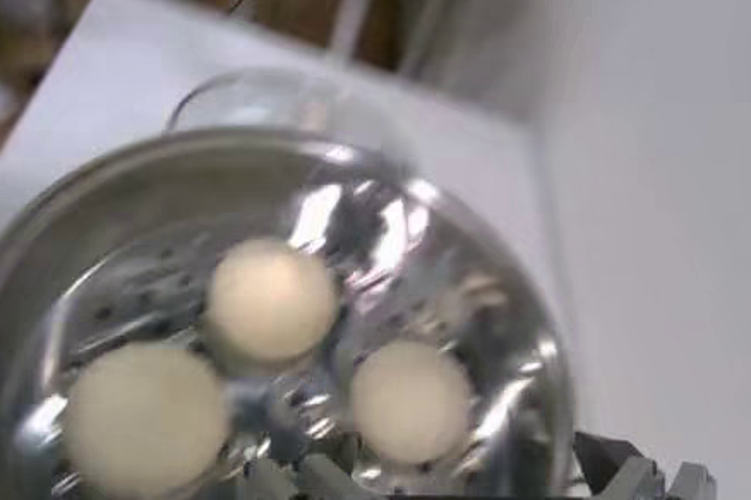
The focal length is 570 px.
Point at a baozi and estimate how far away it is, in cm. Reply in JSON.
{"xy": [271, 298], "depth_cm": 32.9}
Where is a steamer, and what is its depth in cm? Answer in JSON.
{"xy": [7, 321], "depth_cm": 25.6}
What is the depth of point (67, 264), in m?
0.301
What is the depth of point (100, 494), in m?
0.270
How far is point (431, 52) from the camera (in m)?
1.617
